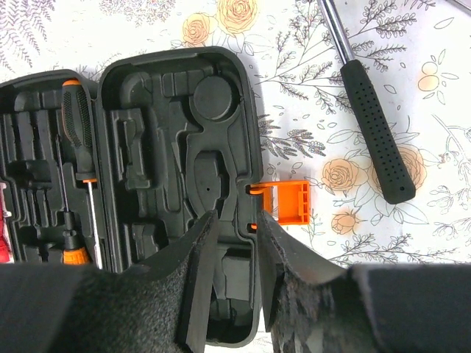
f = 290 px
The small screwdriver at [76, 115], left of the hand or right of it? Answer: left
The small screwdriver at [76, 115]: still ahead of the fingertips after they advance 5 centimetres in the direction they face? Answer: yes
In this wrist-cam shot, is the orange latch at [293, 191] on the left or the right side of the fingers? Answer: right
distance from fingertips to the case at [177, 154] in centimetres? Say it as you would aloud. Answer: thirteen centimetres
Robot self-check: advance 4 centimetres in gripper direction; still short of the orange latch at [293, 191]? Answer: yes
